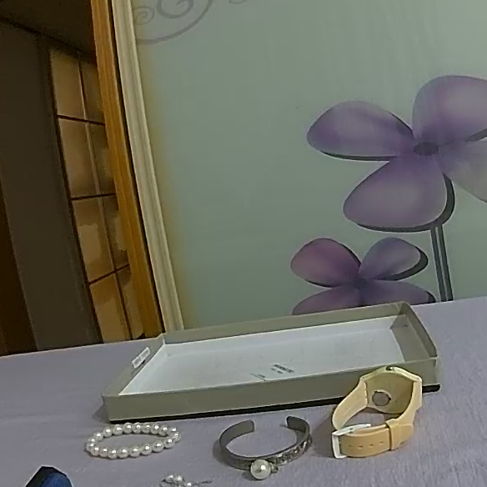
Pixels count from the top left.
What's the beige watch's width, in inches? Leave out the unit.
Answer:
2.3
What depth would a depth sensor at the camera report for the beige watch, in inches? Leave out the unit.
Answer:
14.8
